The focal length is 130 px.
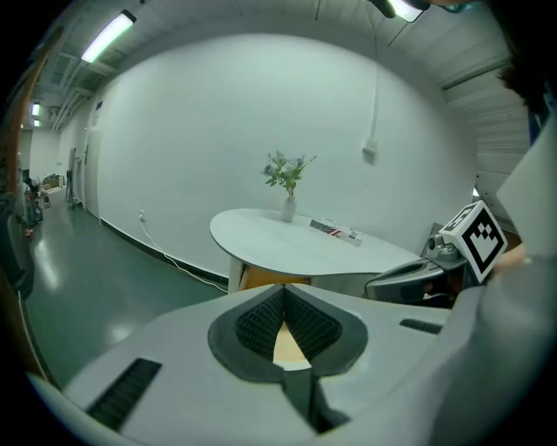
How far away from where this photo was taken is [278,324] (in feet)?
0.29

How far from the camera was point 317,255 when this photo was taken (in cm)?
37.3

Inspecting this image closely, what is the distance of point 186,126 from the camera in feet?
2.38

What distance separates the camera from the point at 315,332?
6.3cm

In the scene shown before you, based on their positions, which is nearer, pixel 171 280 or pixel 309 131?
pixel 309 131

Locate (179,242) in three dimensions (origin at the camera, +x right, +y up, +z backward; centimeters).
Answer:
(-87.7, -18.2, -96.8)

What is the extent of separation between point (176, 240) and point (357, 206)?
147.0 cm

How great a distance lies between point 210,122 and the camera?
2.359 ft

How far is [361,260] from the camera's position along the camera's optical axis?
1.307 feet

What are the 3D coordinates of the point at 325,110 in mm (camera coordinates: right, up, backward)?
(290, 721, -675)

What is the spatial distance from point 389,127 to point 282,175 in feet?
3.04

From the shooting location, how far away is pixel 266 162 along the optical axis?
78.4cm

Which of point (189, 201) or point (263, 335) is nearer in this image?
point (263, 335)

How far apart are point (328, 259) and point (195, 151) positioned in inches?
41.37

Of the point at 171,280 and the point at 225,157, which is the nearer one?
the point at 225,157

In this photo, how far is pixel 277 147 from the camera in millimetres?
758

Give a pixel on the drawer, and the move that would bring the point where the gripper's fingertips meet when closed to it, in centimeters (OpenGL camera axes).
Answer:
(261, 279), offset (-7.8, -15.4, -33.7)

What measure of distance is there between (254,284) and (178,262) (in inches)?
40.32
